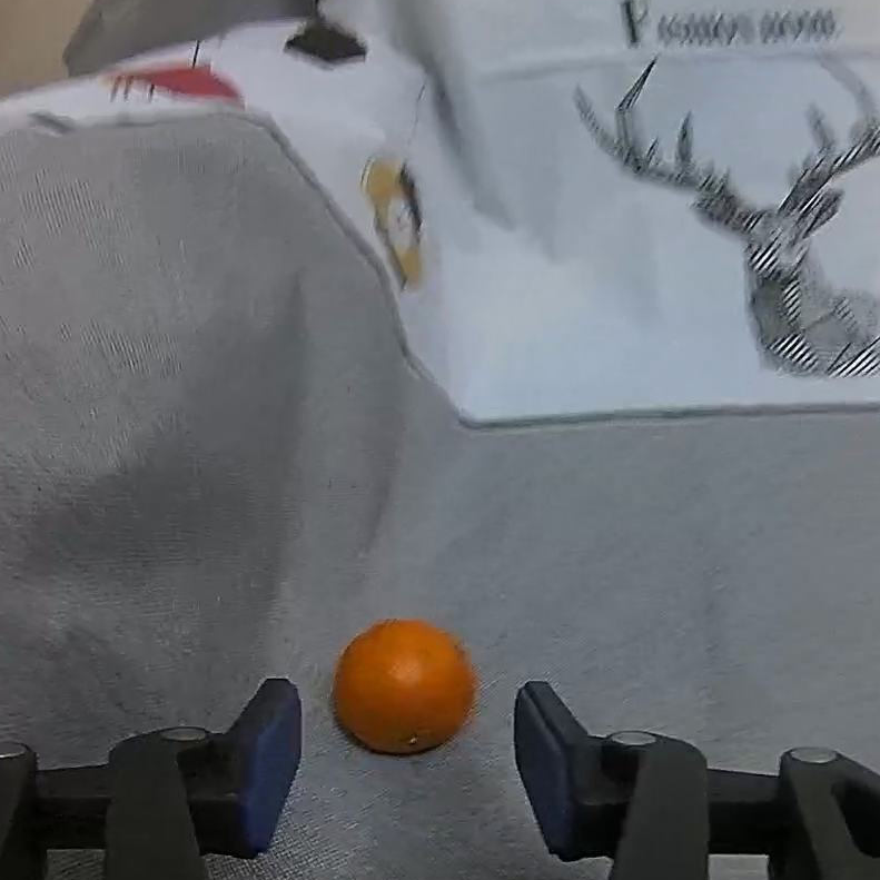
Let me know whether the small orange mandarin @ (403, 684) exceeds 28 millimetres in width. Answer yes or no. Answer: yes
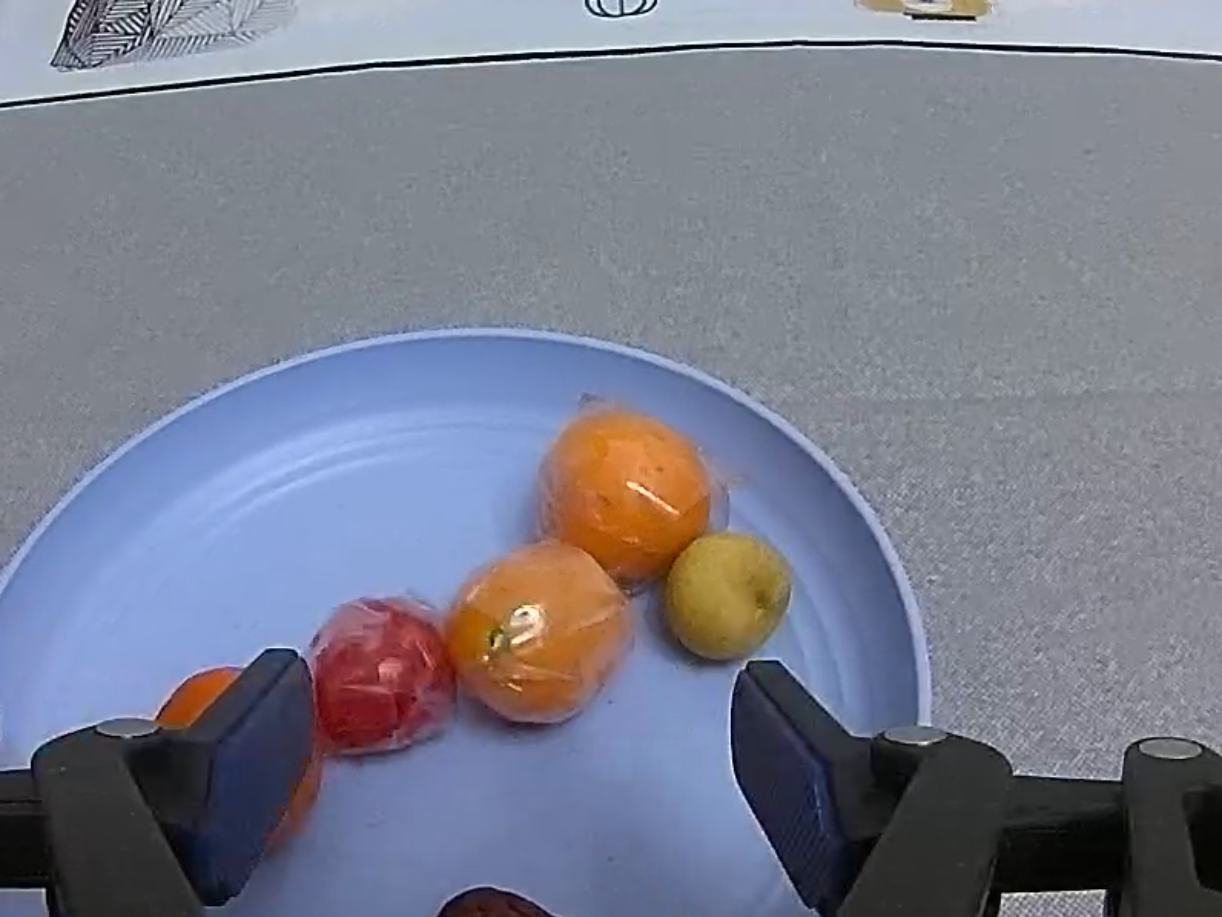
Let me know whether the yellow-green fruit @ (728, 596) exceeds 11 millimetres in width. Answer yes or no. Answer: yes
